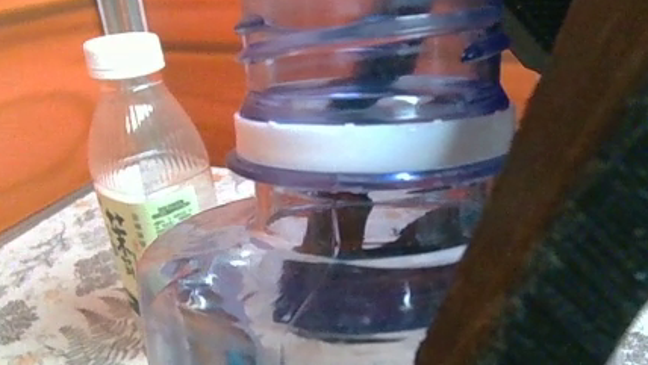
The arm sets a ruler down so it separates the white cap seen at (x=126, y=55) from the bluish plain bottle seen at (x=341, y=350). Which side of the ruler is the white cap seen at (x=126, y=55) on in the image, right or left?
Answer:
Left
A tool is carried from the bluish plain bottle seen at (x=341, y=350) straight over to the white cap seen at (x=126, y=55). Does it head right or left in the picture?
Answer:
Left
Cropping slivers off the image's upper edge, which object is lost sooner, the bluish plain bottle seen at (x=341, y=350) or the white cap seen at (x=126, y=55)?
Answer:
The white cap
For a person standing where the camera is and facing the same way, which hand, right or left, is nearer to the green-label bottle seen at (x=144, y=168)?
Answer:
Left
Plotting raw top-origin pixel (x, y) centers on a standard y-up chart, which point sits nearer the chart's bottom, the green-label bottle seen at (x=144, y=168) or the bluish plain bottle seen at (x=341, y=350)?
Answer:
The green-label bottle
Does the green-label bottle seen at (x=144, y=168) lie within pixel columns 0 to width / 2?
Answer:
Yes
